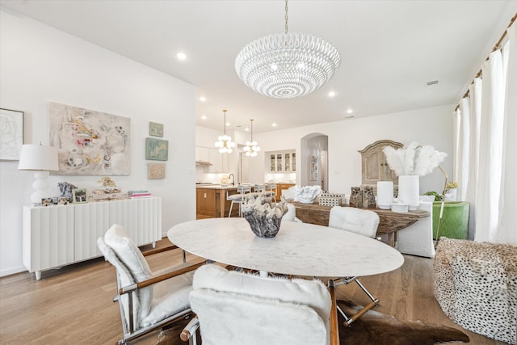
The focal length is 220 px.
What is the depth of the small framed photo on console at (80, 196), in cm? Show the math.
Opposite edges: (72, 195), (87, 195)
Real size ≈ 18.9 cm
Size in the image = 87 − 72 = 15 px
Distance = focal length × real size ÷ size in the image = 220 × 18.9 ÷ 15 = 277.2 cm
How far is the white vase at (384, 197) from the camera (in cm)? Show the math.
Opposite edges: (385, 181), (384, 209)
Real size ≈ 36.2 cm
Size in the image = √((385 − 384)² + (209 − 181)²) = 28 px
Distance = focal length × real size ÷ size in the image = 220 × 36.2 ÷ 28 = 284.4 cm
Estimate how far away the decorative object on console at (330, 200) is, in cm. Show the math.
Opposite edges: (318, 198), (345, 201)
Real size ≈ 38.8 cm
Size in the image = √((345 − 318)² + (201 − 198)²) = 27 px
Distance = focal length × real size ÷ size in the image = 220 × 38.8 ÷ 27 = 316.1 cm
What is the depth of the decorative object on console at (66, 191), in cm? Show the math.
Opposite edges: (59, 182), (75, 189)
Real size ≈ 21.7 cm
Size in the image = √((75 − 59)² + (189 − 182)²) = 17 px
Distance = focal length × real size ÷ size in the image = 220 × 21.7 ÷ 17 = 280.8 cm
